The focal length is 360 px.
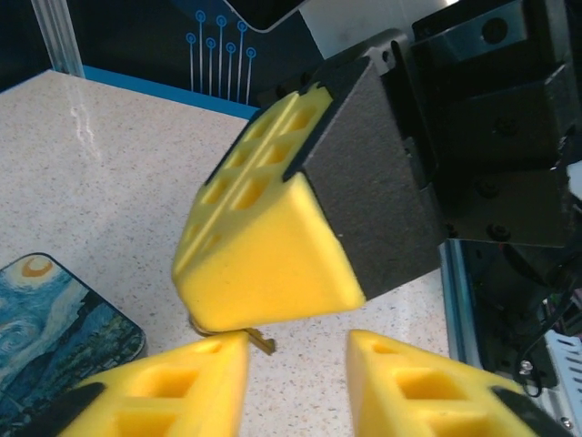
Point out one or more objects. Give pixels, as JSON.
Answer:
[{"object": "thin dark metal key", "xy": [261, 341]}]

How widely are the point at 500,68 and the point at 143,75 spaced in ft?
2.401

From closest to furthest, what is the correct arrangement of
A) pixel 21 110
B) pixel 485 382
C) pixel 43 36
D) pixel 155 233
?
1. pixel 485 382
2. pixel 155 233
3. pixel 21 110
4. pixel 43 36

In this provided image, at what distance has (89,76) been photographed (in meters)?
0.675

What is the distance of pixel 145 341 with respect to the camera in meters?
0.243

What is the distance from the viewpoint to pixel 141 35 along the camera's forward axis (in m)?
0.635

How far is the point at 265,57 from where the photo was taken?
2.005 feet

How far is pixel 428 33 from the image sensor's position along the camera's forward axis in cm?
10.1

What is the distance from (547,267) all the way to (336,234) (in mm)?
321

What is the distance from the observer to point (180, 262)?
8.4cm

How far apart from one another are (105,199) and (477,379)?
45.4 cm

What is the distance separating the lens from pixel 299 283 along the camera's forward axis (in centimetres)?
7.7

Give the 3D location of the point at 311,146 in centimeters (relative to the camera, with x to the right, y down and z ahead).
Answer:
(0.4, -1.5, 7.4)

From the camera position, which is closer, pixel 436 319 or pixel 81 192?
pixel 436 319

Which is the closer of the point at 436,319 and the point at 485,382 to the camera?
the point at 485,382

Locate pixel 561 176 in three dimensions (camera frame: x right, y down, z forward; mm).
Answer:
(67, -10, 87)

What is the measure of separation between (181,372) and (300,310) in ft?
0.091

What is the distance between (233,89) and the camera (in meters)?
0.663
